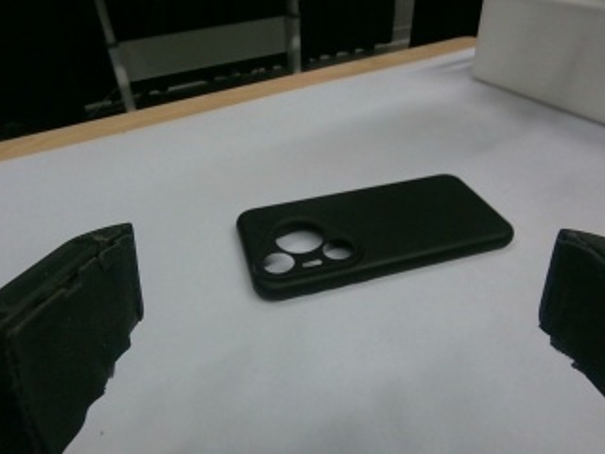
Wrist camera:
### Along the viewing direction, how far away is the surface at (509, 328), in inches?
Around 8.1 in.

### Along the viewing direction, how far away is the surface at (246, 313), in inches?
Around 8.5 in.

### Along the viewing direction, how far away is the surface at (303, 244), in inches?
Around 9.8 in.

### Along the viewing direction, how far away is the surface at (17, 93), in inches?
Around 61.4 in.

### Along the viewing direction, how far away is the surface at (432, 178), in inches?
Around 11.7 in.

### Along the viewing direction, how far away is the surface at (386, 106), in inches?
Around 16.7 in.

